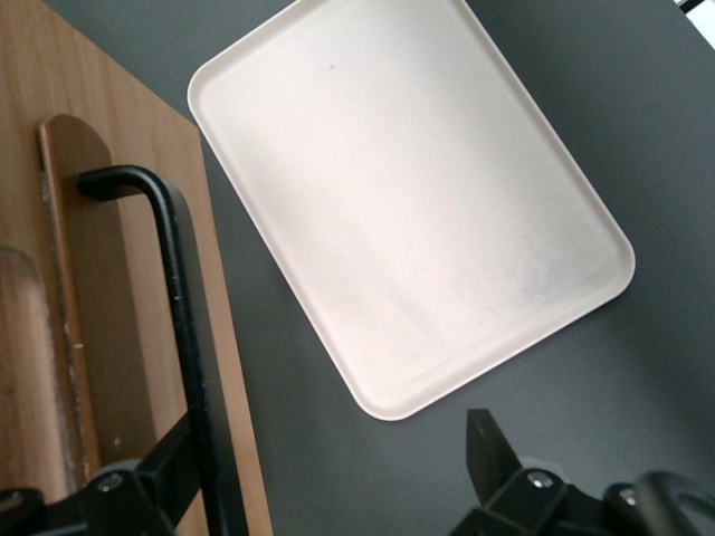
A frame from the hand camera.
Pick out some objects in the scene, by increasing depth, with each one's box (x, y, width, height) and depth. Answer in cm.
1. wooden box with handle: [0, 0, 271, 535], 13.2 cm
2. white plastic tray: [189, 0, 446, 420], 38.9 cm

